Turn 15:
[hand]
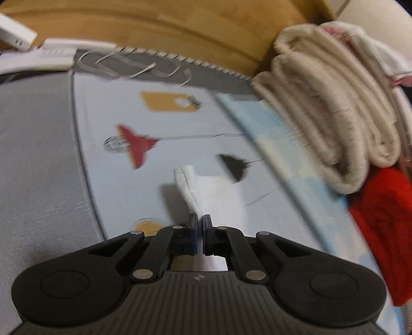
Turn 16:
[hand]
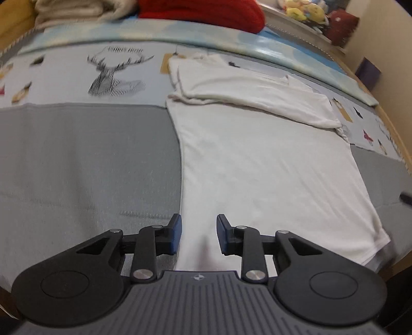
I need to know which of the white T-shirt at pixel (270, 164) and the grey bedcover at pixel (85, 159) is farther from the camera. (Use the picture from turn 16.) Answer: the white T-shirt
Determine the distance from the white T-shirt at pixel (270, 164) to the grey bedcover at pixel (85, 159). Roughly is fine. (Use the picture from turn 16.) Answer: 12 inches
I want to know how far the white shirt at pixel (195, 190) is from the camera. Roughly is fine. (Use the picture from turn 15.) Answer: 7 inches
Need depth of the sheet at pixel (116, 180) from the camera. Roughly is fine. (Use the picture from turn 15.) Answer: 8 inches
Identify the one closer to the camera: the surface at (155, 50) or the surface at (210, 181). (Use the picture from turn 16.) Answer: the surface at (210, 181)
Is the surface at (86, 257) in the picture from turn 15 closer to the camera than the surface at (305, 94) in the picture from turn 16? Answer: yes
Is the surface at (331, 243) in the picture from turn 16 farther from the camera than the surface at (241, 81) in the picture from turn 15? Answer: no
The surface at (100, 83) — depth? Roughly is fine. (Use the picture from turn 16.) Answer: 13 inches
